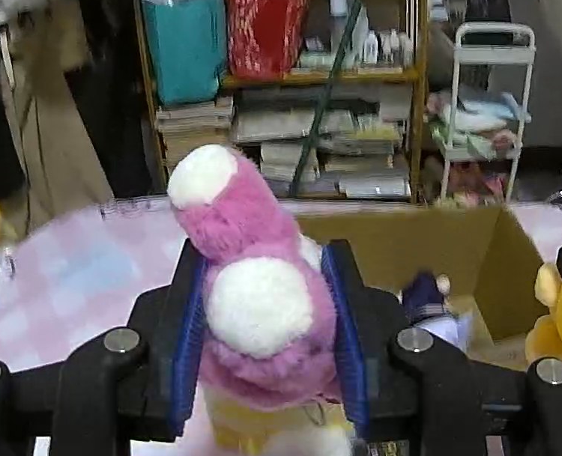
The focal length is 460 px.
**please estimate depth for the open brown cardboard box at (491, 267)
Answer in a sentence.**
The camera is separated from the open brown cardboard box at (491, 267) by 387 mm.

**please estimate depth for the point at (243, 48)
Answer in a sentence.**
The camera is separated from the point at (243, 48) by 1017 mm.

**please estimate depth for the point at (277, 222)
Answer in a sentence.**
The camera is separated from the point at (277, 222) by 112 mm.

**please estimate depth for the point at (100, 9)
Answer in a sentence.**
The camera is separated from the point at (100, 9) by 1069 mm.

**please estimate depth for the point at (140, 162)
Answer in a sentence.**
The camera is separated from the point at (140, 162) by 1196 mm.

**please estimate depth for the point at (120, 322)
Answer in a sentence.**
The camera is separated from the point at (120, 322) by 421 mm.

